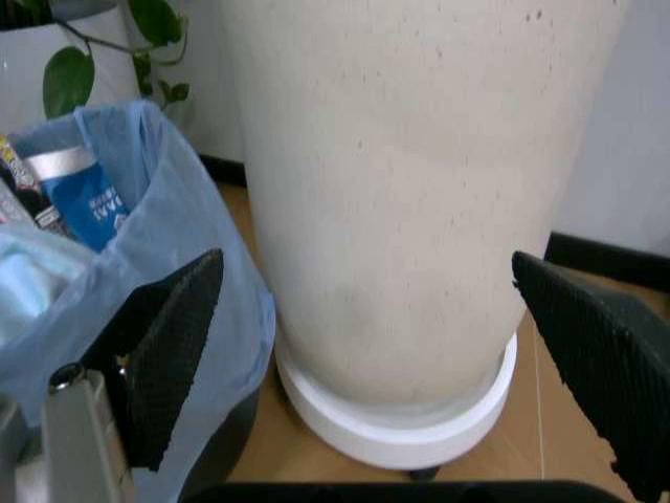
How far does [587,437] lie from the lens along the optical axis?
0.517m

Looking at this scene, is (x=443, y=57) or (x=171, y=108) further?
(x=171, y=108)

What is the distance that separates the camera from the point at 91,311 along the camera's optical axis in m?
0.177

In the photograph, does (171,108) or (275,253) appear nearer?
(275,253)

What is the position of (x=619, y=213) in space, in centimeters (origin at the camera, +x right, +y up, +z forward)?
(59.5, 6.5, 69.6)

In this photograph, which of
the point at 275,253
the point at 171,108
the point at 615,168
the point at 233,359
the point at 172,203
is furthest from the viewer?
the point at 171,108

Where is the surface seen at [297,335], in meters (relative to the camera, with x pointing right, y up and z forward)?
(-0.041, -0.073, 0.410)

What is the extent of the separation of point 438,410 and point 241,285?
27.1 centimetres

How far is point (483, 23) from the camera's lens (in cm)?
21.6

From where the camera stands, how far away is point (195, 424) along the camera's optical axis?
0.271 meters

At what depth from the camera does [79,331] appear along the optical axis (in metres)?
0.176

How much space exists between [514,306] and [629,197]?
547 mm

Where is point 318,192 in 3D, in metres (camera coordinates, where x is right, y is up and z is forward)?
(-0.012, 0.042, 0.301)

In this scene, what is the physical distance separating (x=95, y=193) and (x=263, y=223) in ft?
0.506

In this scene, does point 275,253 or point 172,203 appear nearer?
point 172,203

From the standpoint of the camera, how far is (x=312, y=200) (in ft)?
1.012

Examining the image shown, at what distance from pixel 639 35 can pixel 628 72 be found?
0.045 m

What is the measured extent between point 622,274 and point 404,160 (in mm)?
746

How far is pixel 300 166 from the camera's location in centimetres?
30.1

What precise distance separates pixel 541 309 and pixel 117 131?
33.5 centimetres

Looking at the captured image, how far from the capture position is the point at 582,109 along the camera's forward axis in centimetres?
26.2

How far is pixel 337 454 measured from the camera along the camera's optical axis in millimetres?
518

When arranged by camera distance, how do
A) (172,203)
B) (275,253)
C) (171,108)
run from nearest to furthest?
(172,203), (275,253), (171,108)
